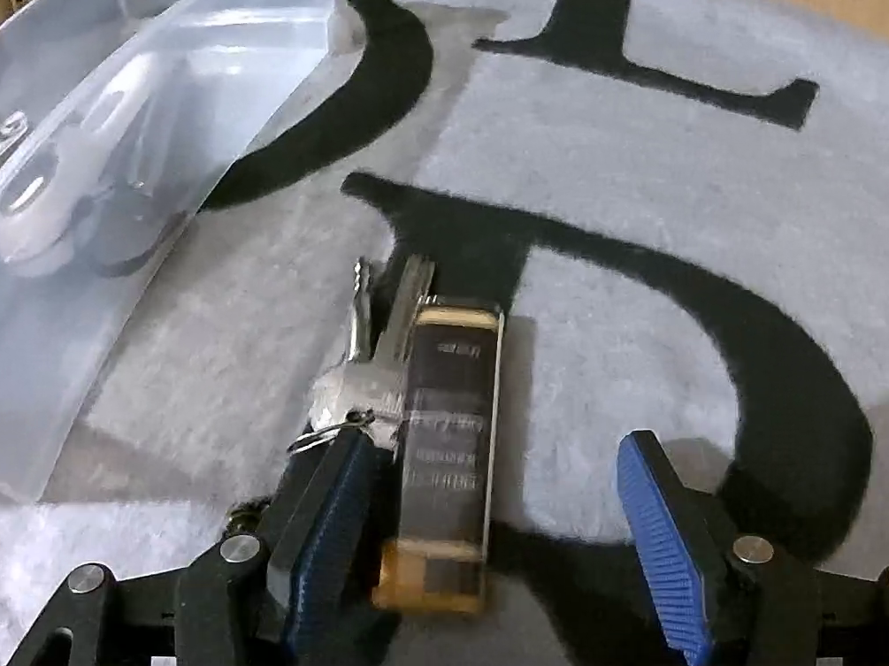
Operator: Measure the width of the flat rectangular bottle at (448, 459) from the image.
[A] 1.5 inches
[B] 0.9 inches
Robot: [B]
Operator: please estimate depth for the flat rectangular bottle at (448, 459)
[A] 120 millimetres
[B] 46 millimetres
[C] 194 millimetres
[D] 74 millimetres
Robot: [A]
